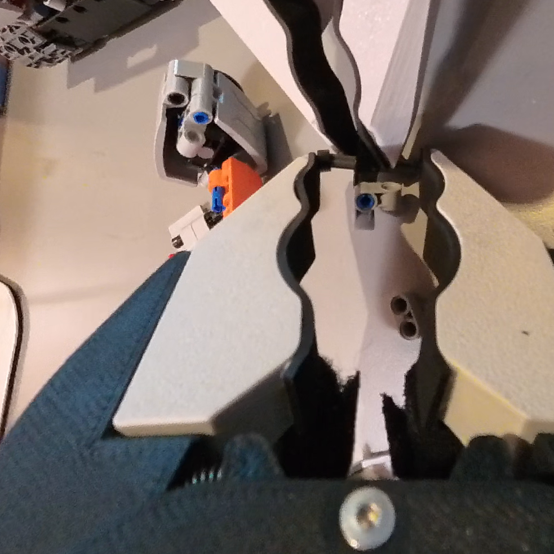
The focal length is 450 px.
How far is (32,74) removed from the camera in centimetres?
33.3

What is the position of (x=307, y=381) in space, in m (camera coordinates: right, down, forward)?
(0.006, 0.017, 0.080)

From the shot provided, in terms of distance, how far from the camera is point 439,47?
13.7cm

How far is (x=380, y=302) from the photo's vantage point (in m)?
0.159

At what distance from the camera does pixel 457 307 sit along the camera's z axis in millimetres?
77

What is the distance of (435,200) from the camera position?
0.358ft

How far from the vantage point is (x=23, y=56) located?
27.3 centimetres

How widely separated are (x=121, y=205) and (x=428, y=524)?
0.242 meters

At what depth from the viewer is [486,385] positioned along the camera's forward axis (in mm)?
65

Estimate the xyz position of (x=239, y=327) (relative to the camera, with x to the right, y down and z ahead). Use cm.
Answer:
(-0.5, 0.8, 8.1)

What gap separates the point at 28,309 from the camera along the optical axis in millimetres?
329

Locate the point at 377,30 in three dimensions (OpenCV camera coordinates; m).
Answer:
(0.023, -0.058, 0.096)

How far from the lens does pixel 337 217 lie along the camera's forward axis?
0.169 m
